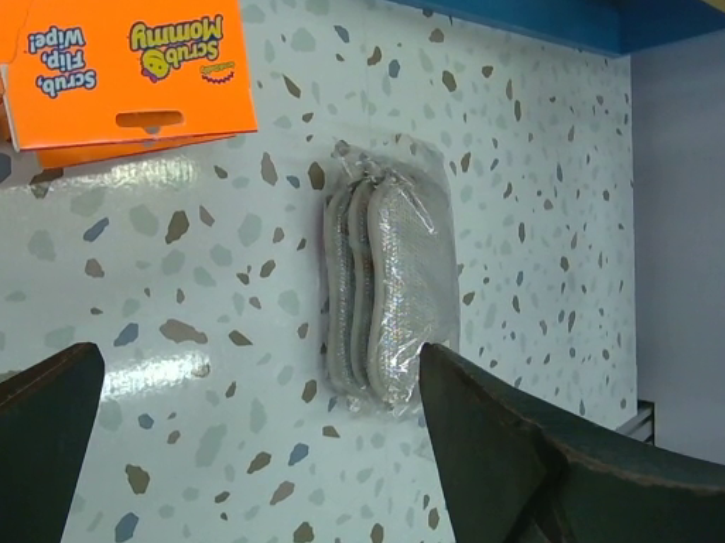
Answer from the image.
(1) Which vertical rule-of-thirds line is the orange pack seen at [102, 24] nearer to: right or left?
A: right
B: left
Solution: B
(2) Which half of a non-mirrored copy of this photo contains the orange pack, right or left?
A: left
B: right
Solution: A
